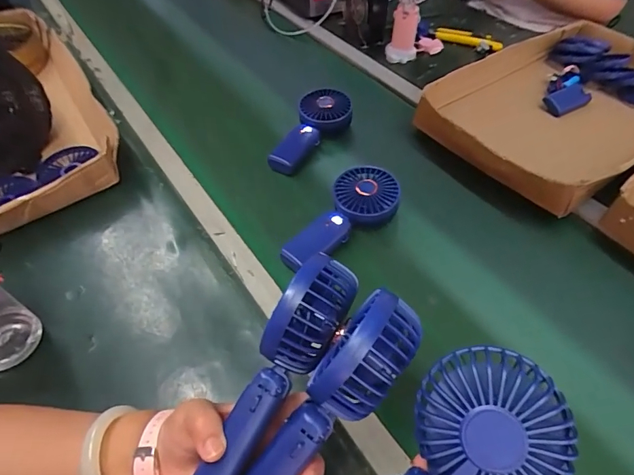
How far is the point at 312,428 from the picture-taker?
267 mm

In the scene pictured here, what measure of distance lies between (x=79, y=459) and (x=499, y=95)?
0.833m

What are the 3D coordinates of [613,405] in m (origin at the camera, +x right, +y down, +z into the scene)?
(0.303, 0.171, 0.405)

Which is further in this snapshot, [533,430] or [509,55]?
[509,55]

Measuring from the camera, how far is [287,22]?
866mm

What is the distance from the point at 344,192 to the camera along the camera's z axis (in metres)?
0.533

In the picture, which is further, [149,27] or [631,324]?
[149,27]

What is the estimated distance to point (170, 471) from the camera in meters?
0.309

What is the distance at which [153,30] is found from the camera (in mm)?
896

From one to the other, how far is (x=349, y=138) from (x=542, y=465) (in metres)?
0.542

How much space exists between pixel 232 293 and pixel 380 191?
0.742 ft

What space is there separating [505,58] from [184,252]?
0.689 metres

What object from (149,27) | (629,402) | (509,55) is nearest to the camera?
(629,402)

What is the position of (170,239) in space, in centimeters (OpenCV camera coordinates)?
(-18.2, 0.2, 51.7)

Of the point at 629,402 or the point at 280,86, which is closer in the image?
the point at 629,402

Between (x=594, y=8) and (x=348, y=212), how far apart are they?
972 millimetres

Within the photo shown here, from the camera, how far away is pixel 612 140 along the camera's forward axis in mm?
748

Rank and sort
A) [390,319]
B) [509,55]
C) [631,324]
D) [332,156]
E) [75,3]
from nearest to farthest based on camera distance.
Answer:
[390,319], [631,324], [332,156], [509,55], [75,3]

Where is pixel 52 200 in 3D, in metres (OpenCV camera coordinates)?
(-0.332, -0.047, 0.528)

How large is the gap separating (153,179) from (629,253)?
2.106 ft

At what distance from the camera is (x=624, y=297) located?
481 millimetres

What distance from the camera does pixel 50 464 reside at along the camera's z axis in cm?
30.6

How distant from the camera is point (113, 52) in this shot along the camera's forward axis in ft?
3.175
